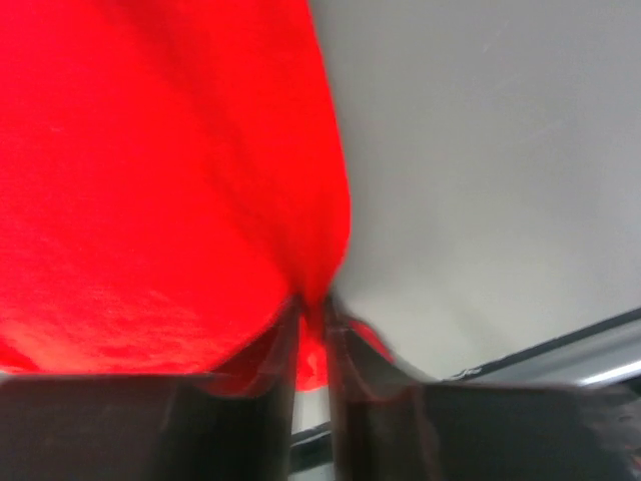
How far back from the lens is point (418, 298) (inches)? Close to 6.0 inches.
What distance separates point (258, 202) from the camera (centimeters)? Its depth is about 12.4 centimeters.
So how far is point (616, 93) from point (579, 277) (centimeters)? They're about 7.0 centimeters apart.
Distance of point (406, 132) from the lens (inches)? Roughly 4.3 inches from the viewpoint.
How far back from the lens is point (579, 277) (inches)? Roughly 5.8 inches.
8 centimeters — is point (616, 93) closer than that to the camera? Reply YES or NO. NO
